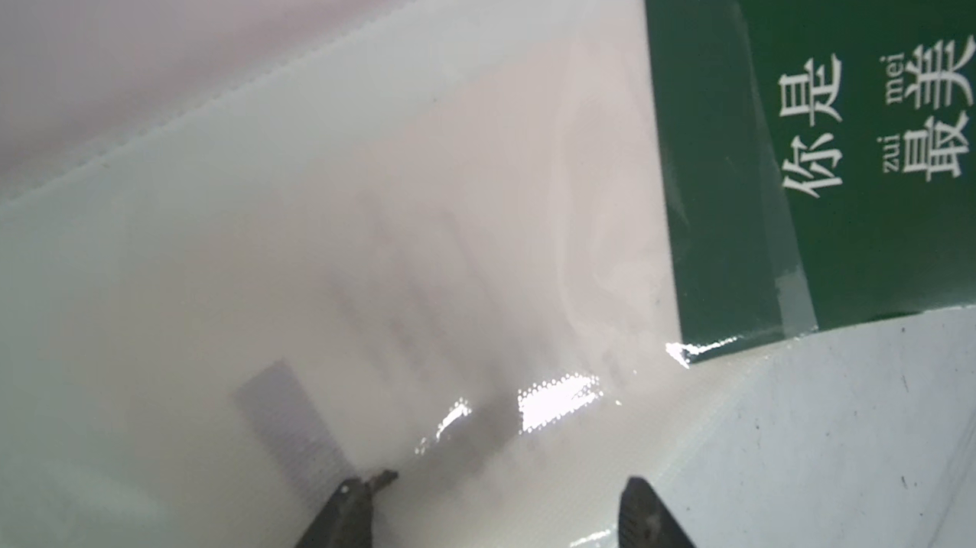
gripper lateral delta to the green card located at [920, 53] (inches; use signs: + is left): -4
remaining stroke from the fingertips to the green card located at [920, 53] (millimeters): 61
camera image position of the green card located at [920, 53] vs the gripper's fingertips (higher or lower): higher
